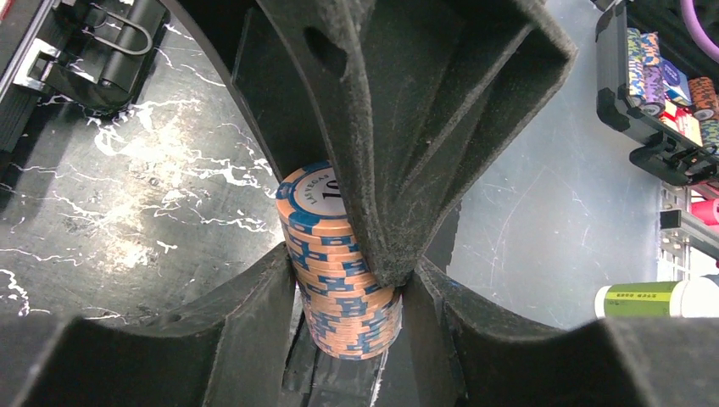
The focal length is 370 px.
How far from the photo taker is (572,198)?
1.698ft

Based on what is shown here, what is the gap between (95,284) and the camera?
284mm

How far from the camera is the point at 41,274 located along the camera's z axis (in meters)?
0.272

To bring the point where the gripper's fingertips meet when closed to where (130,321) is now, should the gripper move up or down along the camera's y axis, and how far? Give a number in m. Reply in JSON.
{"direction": "down", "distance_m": 0.074}

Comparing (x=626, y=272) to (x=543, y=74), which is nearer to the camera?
(x=543, y=74)

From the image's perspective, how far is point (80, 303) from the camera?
0.278 metres

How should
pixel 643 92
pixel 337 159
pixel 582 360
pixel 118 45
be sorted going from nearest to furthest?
pixel 582 360
pixel 337 159
pixel 118 45
pixel 643 92

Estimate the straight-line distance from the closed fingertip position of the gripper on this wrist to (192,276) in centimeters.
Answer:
21.5

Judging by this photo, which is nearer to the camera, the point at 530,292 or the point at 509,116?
the point at 509,116

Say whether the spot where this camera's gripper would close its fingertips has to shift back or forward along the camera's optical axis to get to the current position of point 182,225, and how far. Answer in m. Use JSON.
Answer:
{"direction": "forward", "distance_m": 0.166}

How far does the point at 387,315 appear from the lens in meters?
0.135

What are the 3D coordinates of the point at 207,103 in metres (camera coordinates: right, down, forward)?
(-0.136, -0.097, 0.340)

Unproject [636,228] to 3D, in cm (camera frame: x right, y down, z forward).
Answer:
(44.2, 3.3, 56.4)

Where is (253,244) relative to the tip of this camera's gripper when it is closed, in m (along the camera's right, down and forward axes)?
(-0.089, 0.017, 0.187)

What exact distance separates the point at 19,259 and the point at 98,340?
0.319m

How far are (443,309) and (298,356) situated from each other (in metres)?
0.290

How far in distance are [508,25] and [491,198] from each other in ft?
1.343

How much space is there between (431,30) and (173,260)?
298 millimetres

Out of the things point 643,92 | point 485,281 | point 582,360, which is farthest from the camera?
point 643,92

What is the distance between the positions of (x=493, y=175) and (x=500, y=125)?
0.397m

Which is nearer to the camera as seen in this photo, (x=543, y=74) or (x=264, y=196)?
(x=543, y=74)

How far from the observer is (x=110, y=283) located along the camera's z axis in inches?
11.34

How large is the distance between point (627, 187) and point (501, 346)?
670mm

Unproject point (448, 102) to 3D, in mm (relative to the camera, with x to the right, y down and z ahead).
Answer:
(22, -24, 83)

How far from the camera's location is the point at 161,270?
0.996ft

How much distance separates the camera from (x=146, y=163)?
0.312 metres

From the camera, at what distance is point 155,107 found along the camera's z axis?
0.322 m
